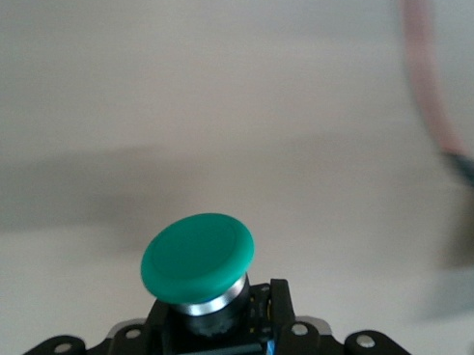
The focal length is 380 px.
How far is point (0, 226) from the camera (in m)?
0.216
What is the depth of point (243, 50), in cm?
20.3
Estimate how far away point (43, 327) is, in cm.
25.9
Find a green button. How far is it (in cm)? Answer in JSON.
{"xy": [203, 252], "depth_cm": 12.8}
